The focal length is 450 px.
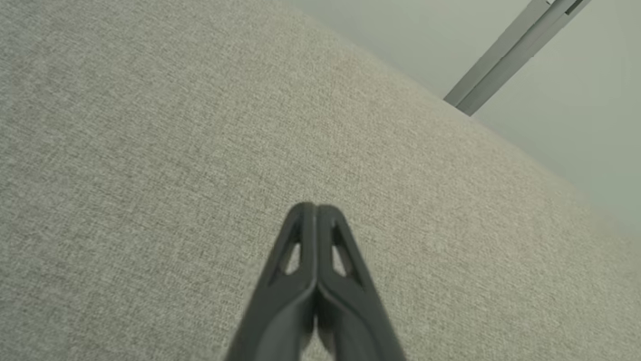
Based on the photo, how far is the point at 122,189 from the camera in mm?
182

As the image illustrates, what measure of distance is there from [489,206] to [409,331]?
155 mm

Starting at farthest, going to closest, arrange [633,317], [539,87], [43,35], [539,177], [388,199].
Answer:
[539,87] → [539,177] → [633,317] → [388,199] → [43,35]

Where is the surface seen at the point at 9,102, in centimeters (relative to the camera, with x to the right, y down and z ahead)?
(-12.9, -3.2, 17.9)

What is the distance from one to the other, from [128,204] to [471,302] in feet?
0.621

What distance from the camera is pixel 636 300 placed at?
0.369 meters

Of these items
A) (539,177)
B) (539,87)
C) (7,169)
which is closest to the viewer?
(7,169)

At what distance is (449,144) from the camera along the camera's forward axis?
0.371 m

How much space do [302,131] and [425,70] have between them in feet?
1.839

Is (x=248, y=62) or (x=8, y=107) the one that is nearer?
(x=8, y=107)

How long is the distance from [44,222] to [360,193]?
0.163 m

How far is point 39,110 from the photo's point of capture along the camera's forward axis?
0.185m

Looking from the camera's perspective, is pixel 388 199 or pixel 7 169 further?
pixel 388 199

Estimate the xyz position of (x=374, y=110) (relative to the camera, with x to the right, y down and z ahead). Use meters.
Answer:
(0.041, -0.052, 0.340)

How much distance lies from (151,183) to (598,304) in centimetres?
32.2

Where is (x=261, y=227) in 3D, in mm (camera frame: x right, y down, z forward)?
(-28, 22, 209)

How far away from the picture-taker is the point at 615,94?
76.9cm

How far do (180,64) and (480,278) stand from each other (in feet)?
0.711

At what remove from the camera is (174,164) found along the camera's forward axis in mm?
204

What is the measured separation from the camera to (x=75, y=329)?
0.143 m

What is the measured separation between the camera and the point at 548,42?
0.732m

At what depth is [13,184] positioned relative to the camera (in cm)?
15.9
